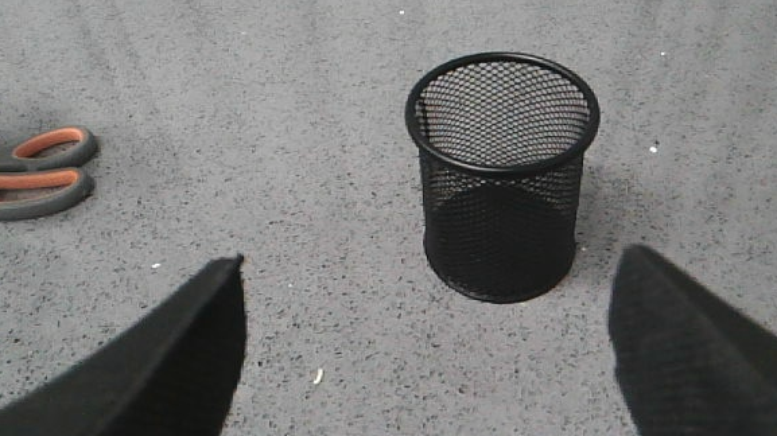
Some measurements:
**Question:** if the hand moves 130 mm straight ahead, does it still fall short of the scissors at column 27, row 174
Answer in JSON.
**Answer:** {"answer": true}

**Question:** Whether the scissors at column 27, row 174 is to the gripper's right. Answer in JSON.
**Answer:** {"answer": false}

